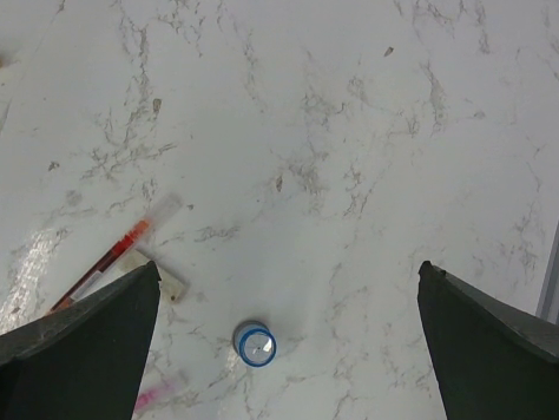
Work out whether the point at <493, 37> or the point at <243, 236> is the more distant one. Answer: the point at <493, 37>
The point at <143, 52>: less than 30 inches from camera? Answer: yep
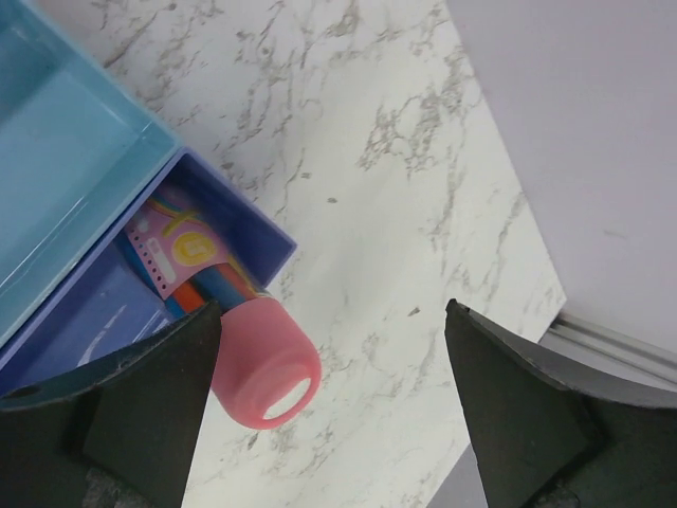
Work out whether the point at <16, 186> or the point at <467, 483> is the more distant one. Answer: the point at <467, 483>
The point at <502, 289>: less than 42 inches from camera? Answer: yep
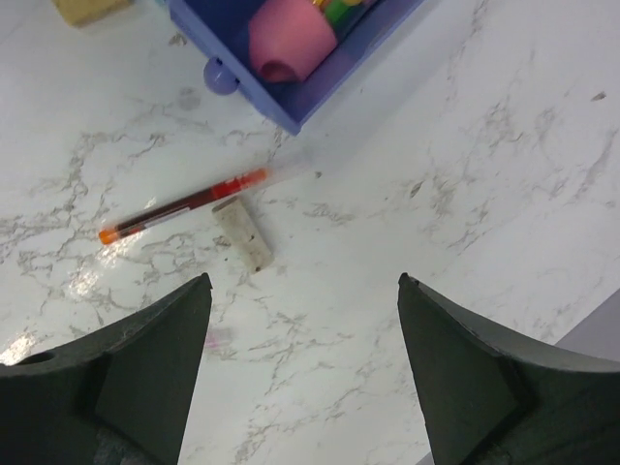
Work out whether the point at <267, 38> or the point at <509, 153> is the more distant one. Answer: the point at <509, 153>
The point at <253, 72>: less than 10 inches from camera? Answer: yep
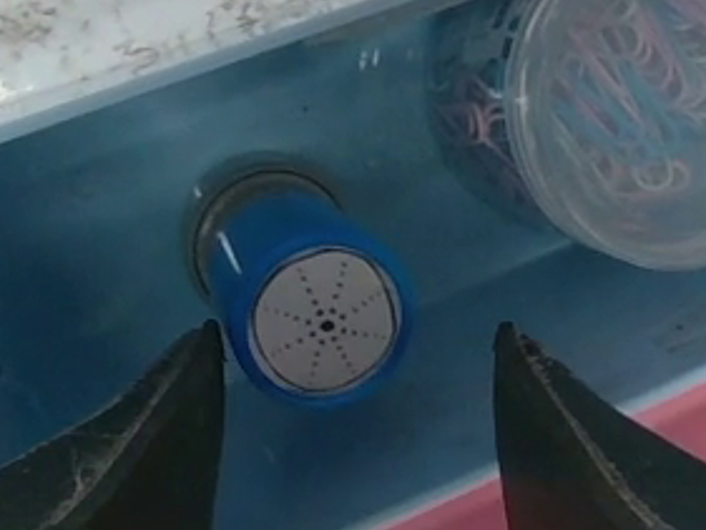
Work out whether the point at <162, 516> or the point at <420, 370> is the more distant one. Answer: the point at <420, 370>
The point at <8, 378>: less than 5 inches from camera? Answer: nope
